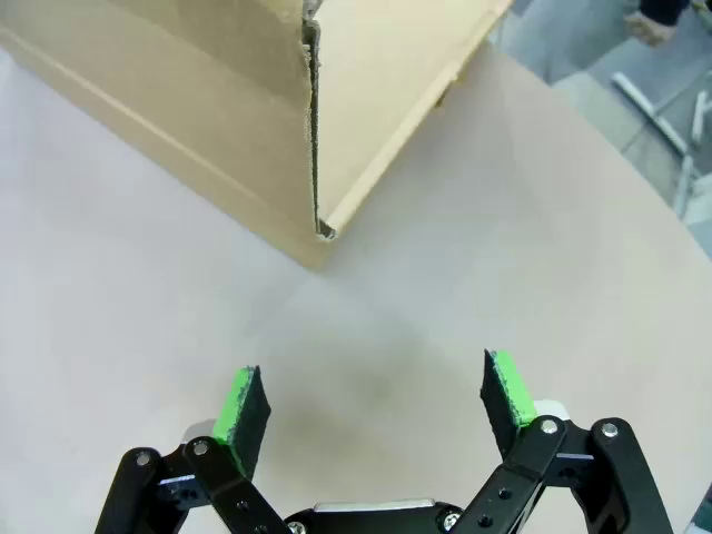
Judging by depth only, is the spot at (530, 96) nearer to the viewer than the spot at (109, 233)? (yes/no)
no
What's the spatial distance between the spot at (577, 340) and the spot at (104, 197)?
355mm
Length of the straight line joining the spot at (109, 233) and the spot at (535, 285)?
297mm
Compare the depth of the spot at (557, 234) and the spot at (104, 197); which is closer to the camera?
the spot at (104, 197)
Estimate the camera's range to the spot at (535, 285).
269mm
Checking: how far is the spot at (577, 340) from my camera right now?
268mm
what's the real distance the spot at (166, 309) to the spot at (530, 96)
314mm
From the camera, how far is the spot at (166, 309)?
237mm
